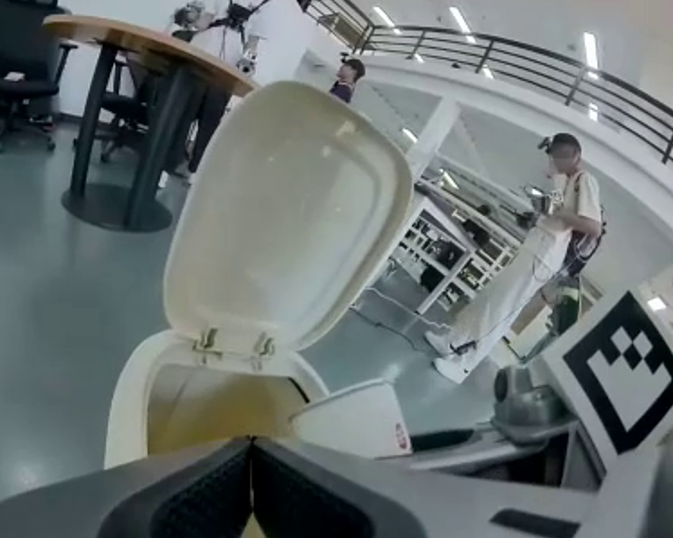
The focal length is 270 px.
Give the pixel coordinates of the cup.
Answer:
(362, 418)

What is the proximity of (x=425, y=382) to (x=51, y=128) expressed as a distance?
125.67 inches

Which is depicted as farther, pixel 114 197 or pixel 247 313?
pixel 114 197

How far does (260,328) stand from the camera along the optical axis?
263 millimetres

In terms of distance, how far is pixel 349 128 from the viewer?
20.5 cm

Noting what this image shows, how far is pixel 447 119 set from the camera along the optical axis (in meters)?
3.569

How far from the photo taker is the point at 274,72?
2816 mm

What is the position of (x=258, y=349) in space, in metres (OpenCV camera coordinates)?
(-0.079, 0.084, 0.266)

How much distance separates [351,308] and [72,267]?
1.394 metres

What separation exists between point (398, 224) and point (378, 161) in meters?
0.064

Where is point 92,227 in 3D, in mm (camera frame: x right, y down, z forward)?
(-951, -208, 809)

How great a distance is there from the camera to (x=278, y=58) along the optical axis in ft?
9.015

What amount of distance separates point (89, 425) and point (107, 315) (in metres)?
0.336

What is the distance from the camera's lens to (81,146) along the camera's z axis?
82.1 centimetres

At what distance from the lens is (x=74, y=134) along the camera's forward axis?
1546 millimetres

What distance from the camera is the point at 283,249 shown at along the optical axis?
0.232 metres

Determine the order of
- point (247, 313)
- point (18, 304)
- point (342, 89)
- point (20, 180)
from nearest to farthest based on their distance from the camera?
point (247, 313)
point (18, 304)
point (20, 180)
point (342, 89)

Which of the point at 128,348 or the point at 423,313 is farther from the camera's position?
the point at 423,313

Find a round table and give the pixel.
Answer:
(146, 42)
